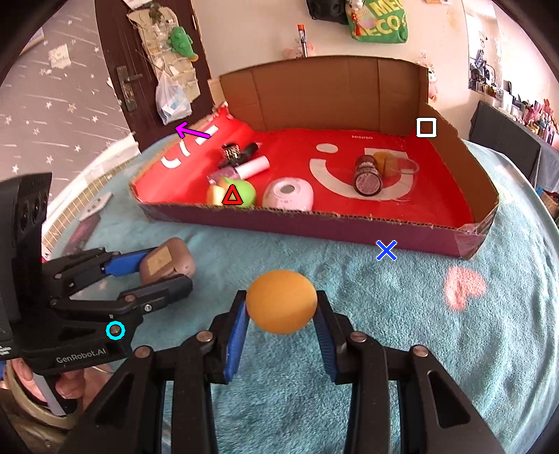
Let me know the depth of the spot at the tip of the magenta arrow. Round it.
1.01 m

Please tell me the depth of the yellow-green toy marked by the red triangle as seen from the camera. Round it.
0.19 m

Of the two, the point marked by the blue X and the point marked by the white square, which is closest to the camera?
the point marked by the blue X

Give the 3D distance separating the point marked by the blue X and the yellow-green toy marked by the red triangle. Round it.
0.14 m

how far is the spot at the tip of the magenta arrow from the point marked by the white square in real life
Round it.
1.23 m

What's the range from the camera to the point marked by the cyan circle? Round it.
0.08 m

